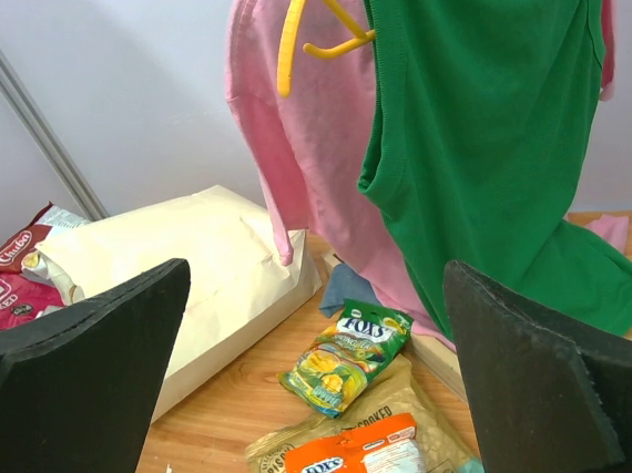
How much space is there between your fingertips and the orange packet at [378, 452]? In centimetres, please. Leave out the unit.

33.7

With respect to the gripper, is the green packet at [354, 349] located on the left or on the right?

right

How far left/right must the TCP travel to sit in line with the tan packet at [394, 393]? In centimetres, please. Leave out the unit. Positive means left.

-7.4

